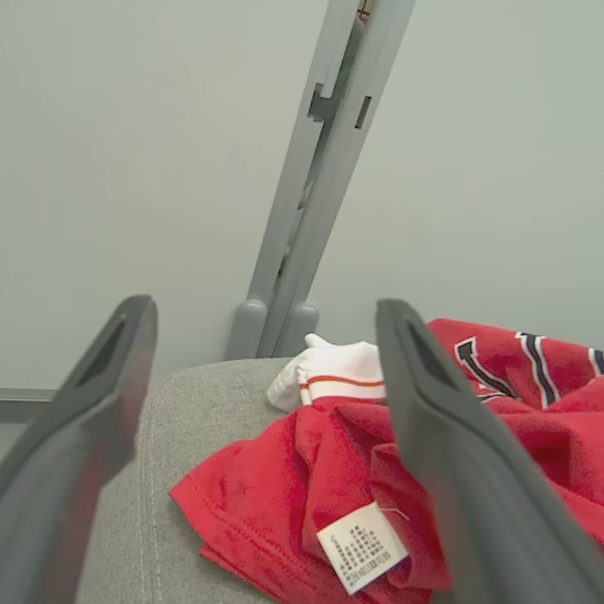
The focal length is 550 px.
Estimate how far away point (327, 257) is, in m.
0.666
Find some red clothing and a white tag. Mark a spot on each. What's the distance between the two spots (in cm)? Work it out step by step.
Red clothing: pixel (339, 448), depth ≈ 25.5 cm
White tag: pixel (363, 547), depth ≈ 22.0 cm
Offset across the image ≈ 2.9 cm
Depth offset = 25.5 − 22.0 = 3.5 cm
Straight-line distance = √(offset across the image² + depth offset²) = √(2.9² + 3.5²) = 4.5 cm
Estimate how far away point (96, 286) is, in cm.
61.9
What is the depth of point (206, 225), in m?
0.610
